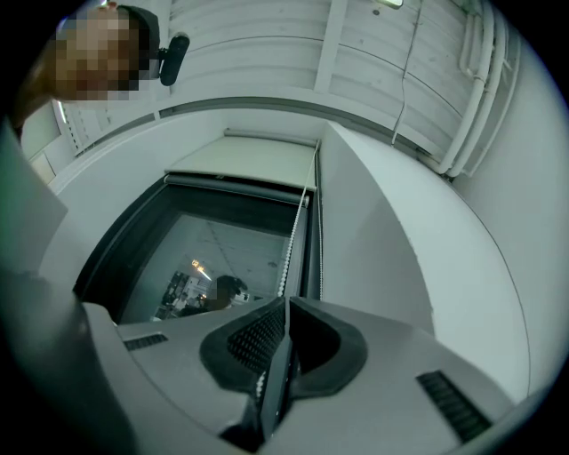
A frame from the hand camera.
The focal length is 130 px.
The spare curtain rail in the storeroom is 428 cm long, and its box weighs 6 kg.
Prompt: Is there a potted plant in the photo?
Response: No, there isn't.

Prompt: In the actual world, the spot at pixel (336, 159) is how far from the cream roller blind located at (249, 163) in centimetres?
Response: 42.7 centimeters

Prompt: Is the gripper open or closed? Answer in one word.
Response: Closed

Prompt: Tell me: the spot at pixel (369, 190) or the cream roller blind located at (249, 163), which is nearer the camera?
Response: the spot at pixel (369, 190)

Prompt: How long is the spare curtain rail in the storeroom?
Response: The spare curtain rail is 428 cm long.

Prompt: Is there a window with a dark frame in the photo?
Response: Yes, there is.

